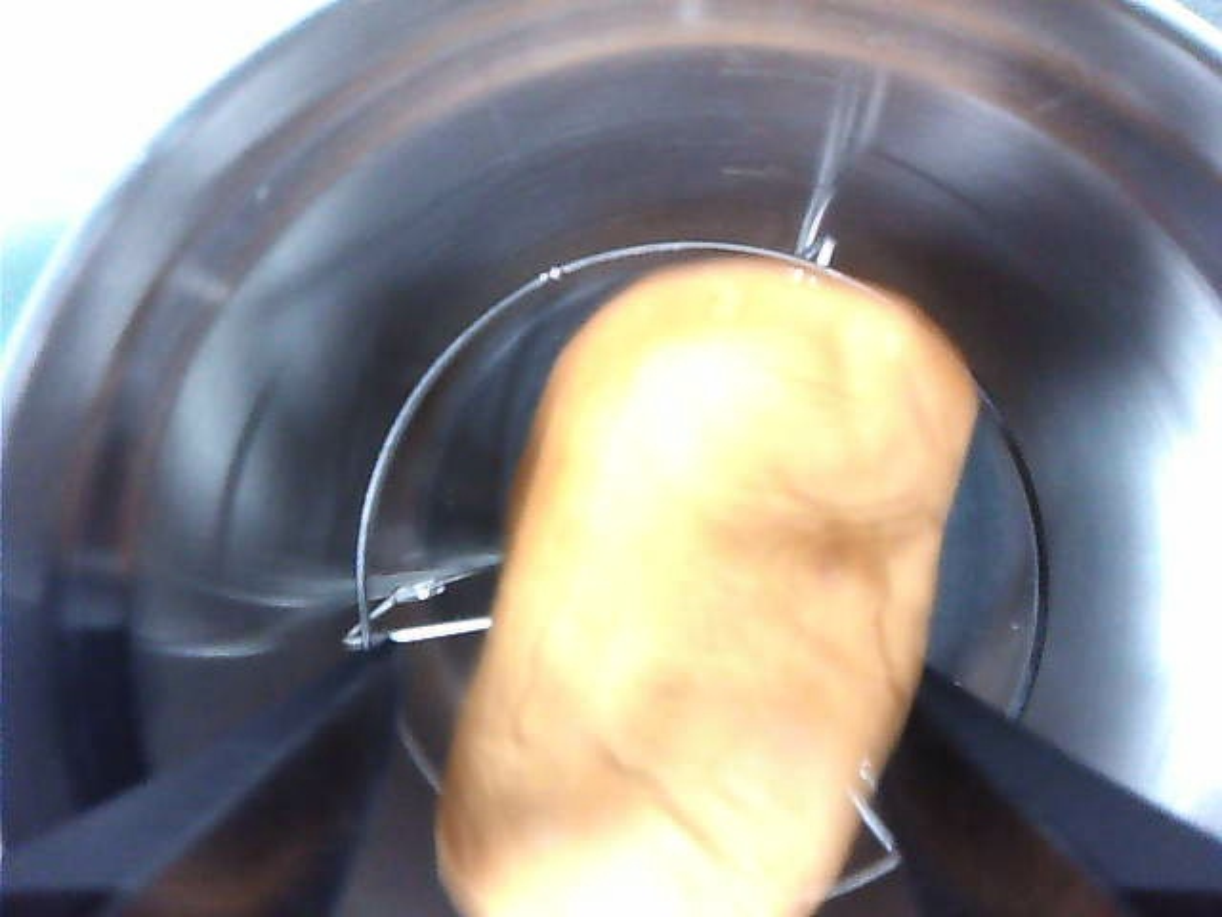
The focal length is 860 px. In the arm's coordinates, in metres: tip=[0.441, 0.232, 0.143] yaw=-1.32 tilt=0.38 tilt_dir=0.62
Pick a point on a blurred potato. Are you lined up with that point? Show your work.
Blurred potato: at (705, 591)
Spot straight below the gripper: (633, 662)
Gap right in the image ≈ 0.011 m
Gap up in the image ≈ 0.016 m
Image right, in the arm's axes = (cos(yaw), sin(yaw)) = (cos(-1.32), sin(-1.32)) = (0.248, -0.969)
Image up, in the arm's axes = (-sin(yaw), cos(yaw)) = (0.969, 0.248)
Move = gap right · image right + gap up · image up = 0.011 · (0.248, -0.969) + 0.016 · (0.969, 0.248) = (0.018, -0.007) m
New position = tip + move = (0.441, 0.232) + (0.018, -0.007) = (0.459, 0.225) m
Distance to move = √(0.018² + (-0.007)²) = 0.019 m
Lined up (within 0.02 m)? 0.019 < 0.02, so yes
